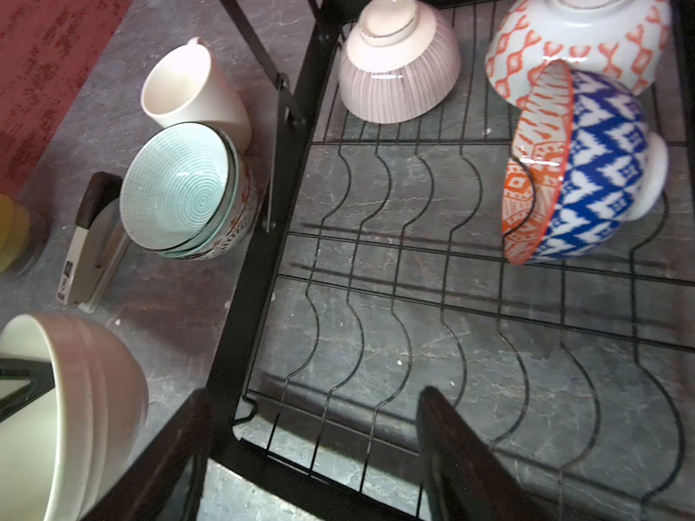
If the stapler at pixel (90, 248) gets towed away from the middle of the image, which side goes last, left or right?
Right
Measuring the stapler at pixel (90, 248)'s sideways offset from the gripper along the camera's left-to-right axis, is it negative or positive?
Negative
